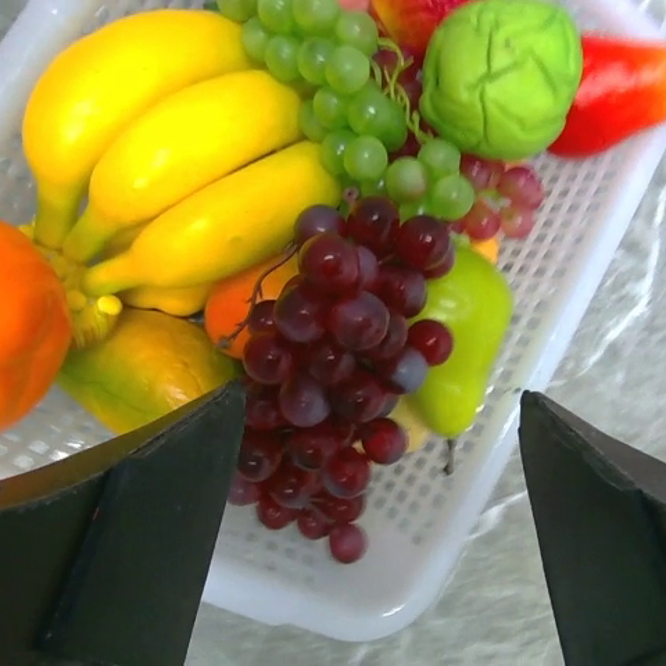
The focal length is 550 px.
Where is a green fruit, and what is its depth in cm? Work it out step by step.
Position in the image: (504, 58)
Edge pixels: (423, 80), (579, 80)
Size in the image = 579 - 423 = 156 px
Real size ≈ 6.4 cm
Distance from the camera = focal length · real size / size in the image = 550 · 6.4 / 156 = 22.6 cm
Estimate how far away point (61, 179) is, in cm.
20.5
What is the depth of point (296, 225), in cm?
21.4
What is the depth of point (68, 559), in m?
0.073
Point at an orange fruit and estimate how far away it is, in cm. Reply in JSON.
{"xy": [13, 322], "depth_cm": 17.2}
